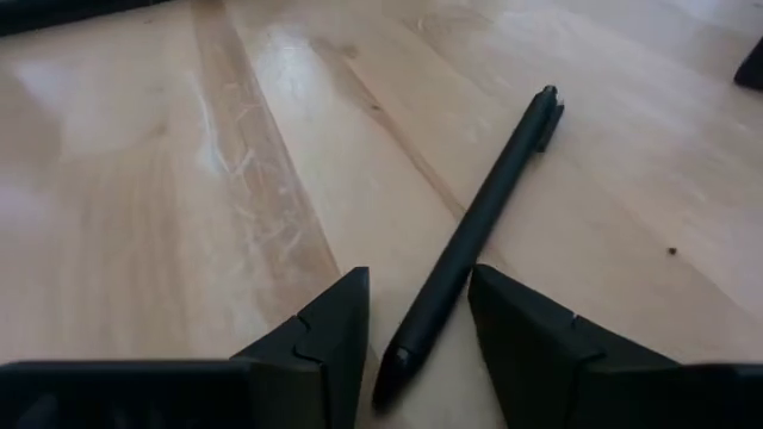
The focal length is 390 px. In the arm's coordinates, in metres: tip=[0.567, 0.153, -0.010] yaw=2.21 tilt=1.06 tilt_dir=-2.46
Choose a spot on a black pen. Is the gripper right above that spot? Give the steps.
Black pen: at (478, 227)
Going straight down, the gripper lands at: (420, 282)
Error right in the image ≈ 0.017 m
Error up in the image ≈ 0.011 m
Image right, in the arm's axes = (cos(yaw), sin(yaw)) = (cos(2.21), sin(2.21)) = (-0.597, 0.803)
Image up, in the arm's axes = (-sin(yaw), cos(yaw)) = (-0.803, -0.597)
Move = error right × image right + error up × image up = 0.017 × (-0.597, 0.803) + 0.011 × (-0.803, -0.597) = (-0.019, 0.007) m
New position = tip + move = (0.567, 0.153) + (-0.019, 0.007) = (0.548, 0.160) m
Length of the move = √((-0.019)² + 0.007²) = 0.02025 m
Lined up (within 0.02 m)? 0.02025 ≥ 0.02, so no
